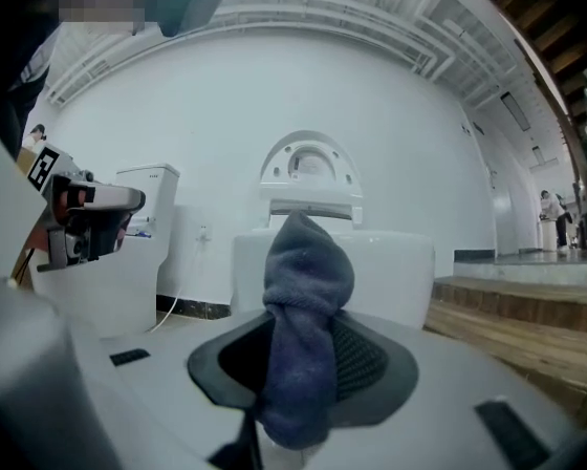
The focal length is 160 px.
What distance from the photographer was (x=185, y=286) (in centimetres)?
72.2

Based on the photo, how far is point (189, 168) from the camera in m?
0.77

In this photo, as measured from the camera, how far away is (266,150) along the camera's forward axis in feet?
2.65

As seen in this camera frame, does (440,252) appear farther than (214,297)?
Yes

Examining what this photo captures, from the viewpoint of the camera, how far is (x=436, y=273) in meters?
0.81

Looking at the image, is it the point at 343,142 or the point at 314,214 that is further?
the point at 343,142

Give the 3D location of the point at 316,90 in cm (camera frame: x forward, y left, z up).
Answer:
(88.5, -14.3, 102.6)

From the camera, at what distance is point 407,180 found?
85.7 centimetres

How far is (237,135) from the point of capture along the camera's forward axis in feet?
2.64

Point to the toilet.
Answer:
[394,266]

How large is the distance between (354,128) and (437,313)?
3.757 feet

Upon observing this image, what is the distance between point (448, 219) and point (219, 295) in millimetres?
1558

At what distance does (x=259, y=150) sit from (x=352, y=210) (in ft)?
1.99

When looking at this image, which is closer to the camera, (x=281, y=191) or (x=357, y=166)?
(x=281, y=191)

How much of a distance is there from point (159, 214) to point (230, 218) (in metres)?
0.32

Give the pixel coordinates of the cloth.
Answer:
(305, 278)

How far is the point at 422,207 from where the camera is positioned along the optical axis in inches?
33.33

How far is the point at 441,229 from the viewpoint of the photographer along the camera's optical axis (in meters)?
0.84

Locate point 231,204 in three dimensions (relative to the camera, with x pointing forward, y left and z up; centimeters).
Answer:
(76.8, 31.5, 15.6)
